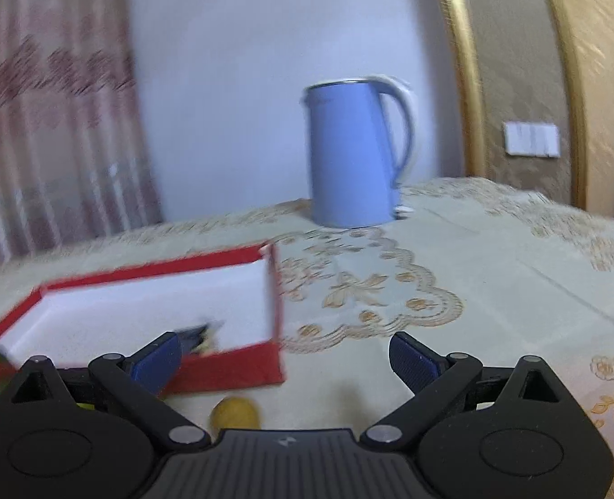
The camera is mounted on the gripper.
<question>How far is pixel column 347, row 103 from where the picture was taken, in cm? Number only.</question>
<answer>46.0</answer>
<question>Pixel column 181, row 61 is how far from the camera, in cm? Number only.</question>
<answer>111.1</answer>
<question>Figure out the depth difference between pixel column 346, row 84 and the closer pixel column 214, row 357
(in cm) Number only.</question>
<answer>26.3</answer>
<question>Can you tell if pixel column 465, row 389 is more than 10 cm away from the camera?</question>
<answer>no</answer>
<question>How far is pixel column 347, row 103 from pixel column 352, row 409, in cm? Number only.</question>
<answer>41.7</answer>
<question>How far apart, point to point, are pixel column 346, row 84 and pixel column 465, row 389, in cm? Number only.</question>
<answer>47.0</answer>
